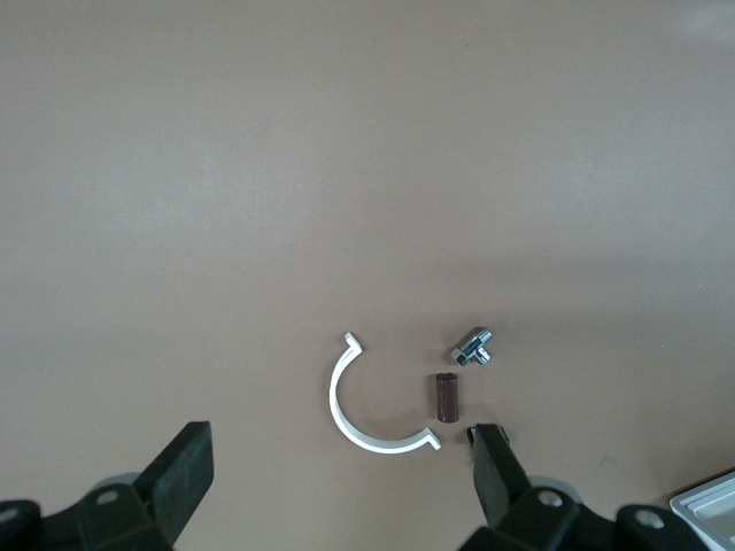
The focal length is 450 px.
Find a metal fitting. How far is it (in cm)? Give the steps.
Pixel: (471, 350)
Edge pixels: (461, 364), (491, 335)
Size in the image = sqrt((491 - 461)**2 + (364 - 335)**2) = 42 px
Actual size ~ 5.5 cm
Distance = focal length * actual size / size in the image = 450 * 5.5 / 42 = 58.9 cm
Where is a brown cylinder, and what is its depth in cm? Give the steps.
Pixel: (448, 402)
Edge pixels: (446, 373), (448, 421)
Size in the image = sqrt((448 - 446)**2 + (421 - 373)**2) = 48 px
Actual size ~ 6.5 cm
Distance = focal length * actual size / size in the image = 450 * 6.5 / 48 = 60.9 cm
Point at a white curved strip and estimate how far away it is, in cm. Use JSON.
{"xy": [381, 447], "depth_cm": 60.6}
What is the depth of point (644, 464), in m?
0.638
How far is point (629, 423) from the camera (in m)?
0.629
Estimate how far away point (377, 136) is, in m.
0.575
